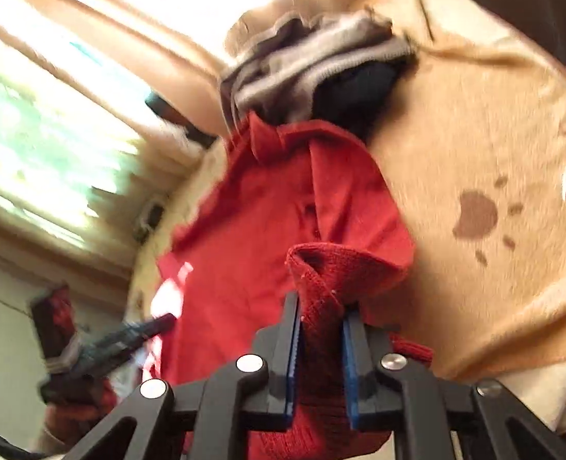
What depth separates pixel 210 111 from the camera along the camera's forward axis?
1.976ft

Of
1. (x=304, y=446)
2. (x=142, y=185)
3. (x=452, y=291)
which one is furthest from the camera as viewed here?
(x=142, y=185)

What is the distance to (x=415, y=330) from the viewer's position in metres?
0.227

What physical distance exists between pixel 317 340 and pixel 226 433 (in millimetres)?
51

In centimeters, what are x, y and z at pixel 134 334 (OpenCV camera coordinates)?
(-16.2, 11.2, 30.5)

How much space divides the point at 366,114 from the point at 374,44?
10.6cm

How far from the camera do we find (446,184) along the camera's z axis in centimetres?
25.9

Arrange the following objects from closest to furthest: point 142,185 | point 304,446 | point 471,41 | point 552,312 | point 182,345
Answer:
1. point 304,446
2. point 552,312
3. point 471,41
4. point 182,345
5. point 142,185

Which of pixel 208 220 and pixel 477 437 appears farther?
pixel 208 220

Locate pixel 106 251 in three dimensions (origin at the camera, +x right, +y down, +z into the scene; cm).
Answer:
(-70.5, 8.7, 113.1)

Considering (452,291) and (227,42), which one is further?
(227,42)

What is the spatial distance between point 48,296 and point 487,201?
1.379 feet

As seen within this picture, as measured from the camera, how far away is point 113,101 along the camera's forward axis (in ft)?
1.996

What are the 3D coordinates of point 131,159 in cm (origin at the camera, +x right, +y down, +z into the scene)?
(-43.6, -19.4, 82.9)

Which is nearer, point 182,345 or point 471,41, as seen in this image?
point 471,41

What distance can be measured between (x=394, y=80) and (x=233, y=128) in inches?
10.90

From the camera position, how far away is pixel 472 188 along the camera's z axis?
23.3 centimetres

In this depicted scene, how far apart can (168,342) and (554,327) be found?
1.928 feet

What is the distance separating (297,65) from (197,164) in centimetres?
54.3

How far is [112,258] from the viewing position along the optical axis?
1165 mm

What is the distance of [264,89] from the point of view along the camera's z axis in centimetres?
40.3

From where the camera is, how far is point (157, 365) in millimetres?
549

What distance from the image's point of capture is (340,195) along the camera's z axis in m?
0.308
